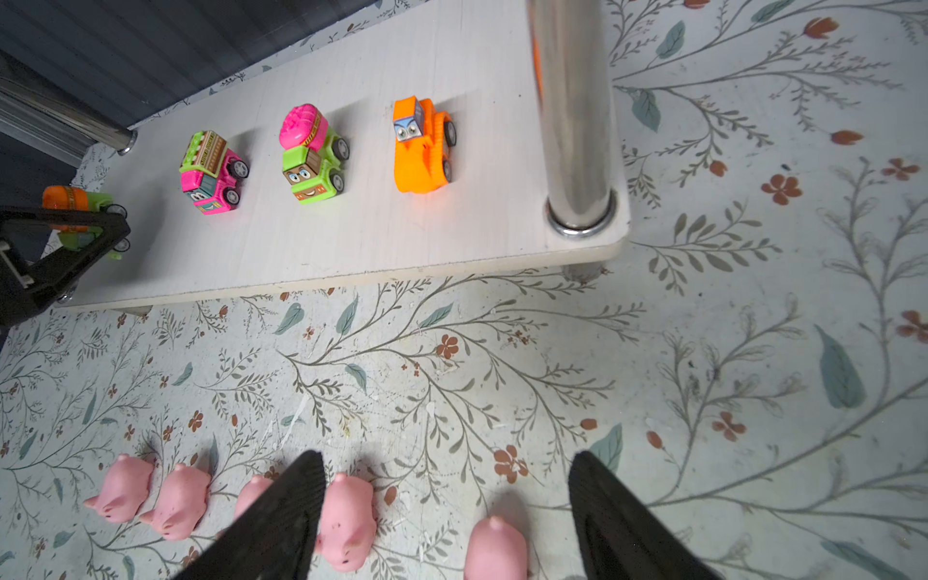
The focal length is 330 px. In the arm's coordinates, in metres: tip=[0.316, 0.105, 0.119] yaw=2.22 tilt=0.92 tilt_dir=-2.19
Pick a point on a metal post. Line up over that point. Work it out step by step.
Metal post: pixel (568, 47)
Going straight down, the gripper lands at: (513, 447)
Error right in the image ~ 0.048 m
Error up in the image ~ 0.085 m
Image right, in the arm's axes = (cos(yaw), sin(yaw)) = (cos(2.22), sin(2.22)) = (-0.605, 0.797)
Image up, in the arm's axes = (-sin(yaw), cos(yaw)) = (-0.797, -0.605)
Move = error right * image right + error up * image up = 0.048 * (-0.605, 0.797) + 0.085 * (-0.797, -0.605) = (-0.097, -0.013) m
Goal = tip + move = (0.316, 0.105) + (-0.097, -0.013) = (0.219, 0.092) m
Length of the move = sqrt((-0.097)**2 + (-0.013)**2) = 0.098 m
Already lined up (within 0.02 m)? 0.098 >= 0.02, so no
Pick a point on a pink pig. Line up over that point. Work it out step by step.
Pink pig: pixel (123, 494)
Going straight down, the gripper lands at: (513, 447)
Error right in the image ~ -0.320 m
Error up in the image ~ -0.035 m
Image right, in the arm's axes = (cos(yaw), sin(yaw)) = (cos(2.22), sin(2.22)) = (-0.605, 0.797)
Image up, in the arm's axes = (-sin(yaw), cos(yaw)) = (-0.797, -0.605)
Move = error right * image right + error up * image up = -0.320 * (-0.605, 0.797) + (-0.035) * (-0.797, -0.605) = (0.221, -0.234) m
Goal = tip + move = (0.316, 0.105) + (0.221, -0.234) = (0.537, -0.129) m
Length of the move = sqrt(0.221**2 + (-0.234)**2) = 0.322 m
Already lined up (within 0.02 m)? 0.322 >= 0.02, so no
